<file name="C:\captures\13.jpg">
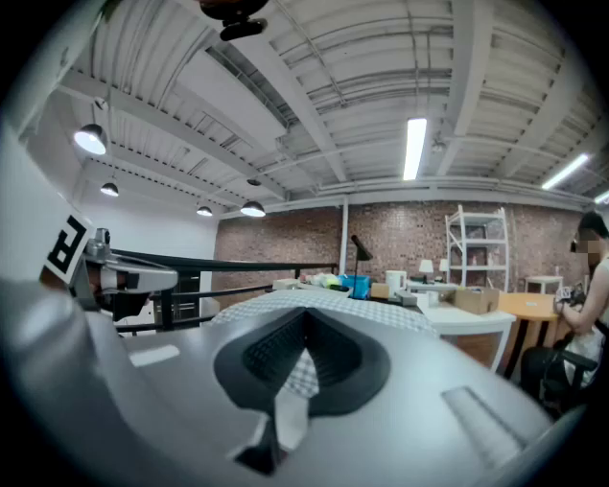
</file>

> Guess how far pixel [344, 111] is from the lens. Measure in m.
Around 1.46 metres.
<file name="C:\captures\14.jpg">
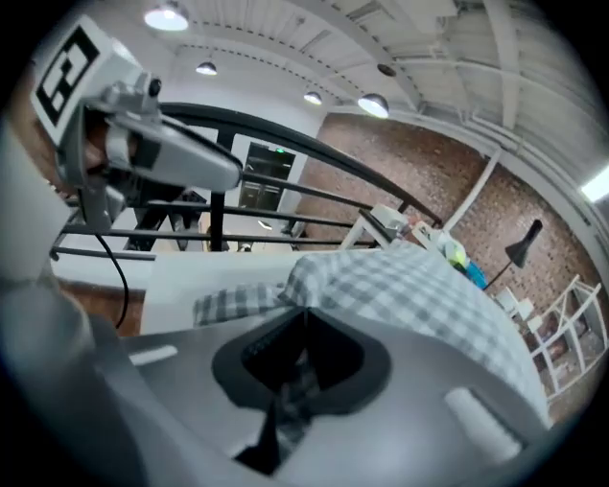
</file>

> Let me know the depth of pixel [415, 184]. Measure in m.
Estimated at 2.27 metres.
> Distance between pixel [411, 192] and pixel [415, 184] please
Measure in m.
It's about 0.17 metres.
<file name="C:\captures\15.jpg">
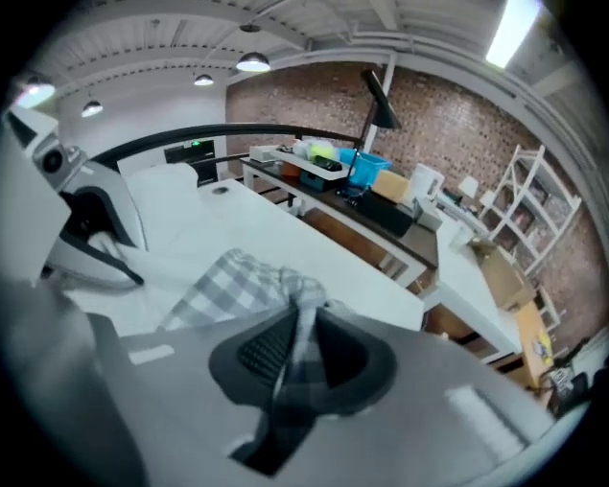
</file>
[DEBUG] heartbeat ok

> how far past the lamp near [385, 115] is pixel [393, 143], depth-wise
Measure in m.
Close to 1.39 metres.
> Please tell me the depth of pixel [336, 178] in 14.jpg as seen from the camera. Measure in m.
It's roughly 4.33 metres from the lens.
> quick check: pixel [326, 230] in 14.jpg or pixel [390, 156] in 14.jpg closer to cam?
Closer: pixel [390, 156] in 14.jpg
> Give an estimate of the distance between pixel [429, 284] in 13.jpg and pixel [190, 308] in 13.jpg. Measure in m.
It comes to 7.74 metres.
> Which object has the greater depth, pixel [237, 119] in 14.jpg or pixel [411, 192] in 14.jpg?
Pixel [411, 192] in 14.jpg is further away.
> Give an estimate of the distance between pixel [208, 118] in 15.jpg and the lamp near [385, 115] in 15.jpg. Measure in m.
My estimate is 6.63 metres.
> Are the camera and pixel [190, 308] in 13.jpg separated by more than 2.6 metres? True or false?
true
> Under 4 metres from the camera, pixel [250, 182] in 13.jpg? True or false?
true
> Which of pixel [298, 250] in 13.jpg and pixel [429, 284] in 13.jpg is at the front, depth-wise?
Pixel [429, 284] in 13.jpg is in front.
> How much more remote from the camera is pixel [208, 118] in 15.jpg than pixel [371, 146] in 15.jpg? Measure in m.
1.68 metres farther.
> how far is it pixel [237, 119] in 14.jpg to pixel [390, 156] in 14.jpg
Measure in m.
I'd say 3.54 metres.
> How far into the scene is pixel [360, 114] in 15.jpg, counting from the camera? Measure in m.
I'd say 1.86 metres.
